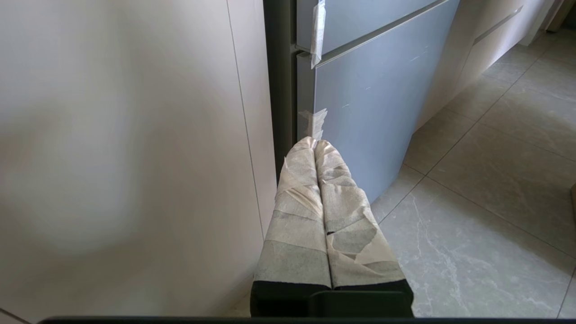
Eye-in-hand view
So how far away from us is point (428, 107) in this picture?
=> 139.1 centimeters
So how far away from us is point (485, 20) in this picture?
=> 134.1 centimeters
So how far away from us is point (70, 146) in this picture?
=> 37.0 centimeters
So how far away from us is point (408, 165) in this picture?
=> 142.1 centimeters
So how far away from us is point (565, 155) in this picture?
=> 143.6 centimeters
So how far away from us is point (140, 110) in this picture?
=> 41.0 centimeters
